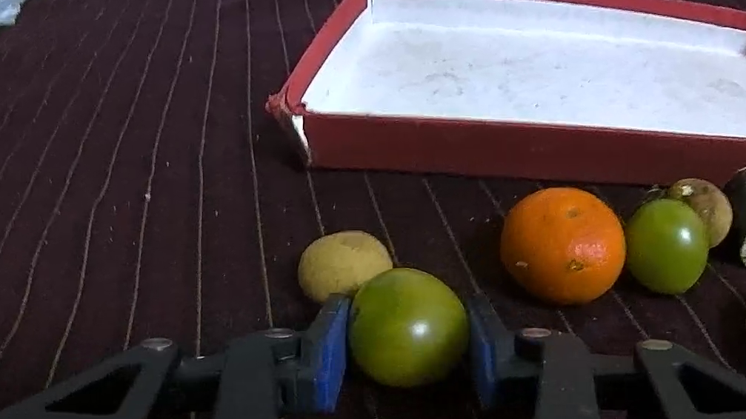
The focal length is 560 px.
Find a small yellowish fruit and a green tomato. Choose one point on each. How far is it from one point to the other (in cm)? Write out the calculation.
Small yellowish fruit: pixel (344, 263), depth ≈ 17.5 cm
Green tomato: pixel (409, 326), depth ≈ 13.3 cm
Difference across the image ≈ 2.2 cm
Depth difference = 17.5 − 13.3 = 4.2 cm
Distance = √(difference across the image² + depth difference²) = √(2.2² + 4.2²) = 4.7 cm
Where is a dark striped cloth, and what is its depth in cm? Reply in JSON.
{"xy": [116, 141], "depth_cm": 27.3}
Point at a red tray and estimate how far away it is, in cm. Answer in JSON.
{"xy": [598, 152], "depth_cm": 22.8}
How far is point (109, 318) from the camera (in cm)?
17.5
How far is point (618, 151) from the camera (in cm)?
22.6
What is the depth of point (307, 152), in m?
0.24
